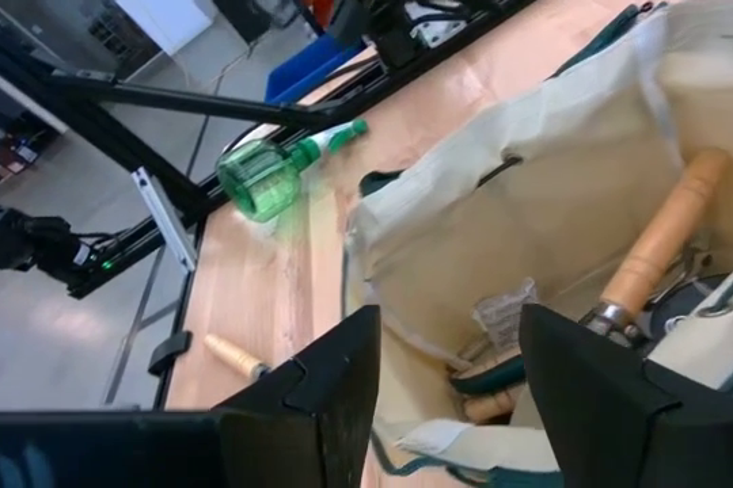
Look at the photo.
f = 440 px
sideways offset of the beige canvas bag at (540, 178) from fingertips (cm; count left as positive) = -5.4
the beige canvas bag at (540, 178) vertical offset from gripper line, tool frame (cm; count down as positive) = -1.3
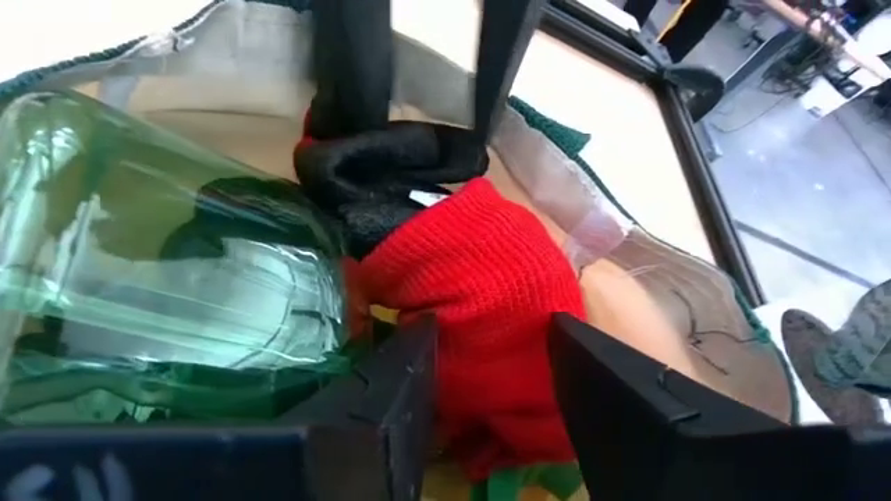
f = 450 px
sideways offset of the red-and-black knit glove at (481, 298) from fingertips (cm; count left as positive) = 0.3
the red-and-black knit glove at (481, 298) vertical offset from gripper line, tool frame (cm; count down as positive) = -1.0
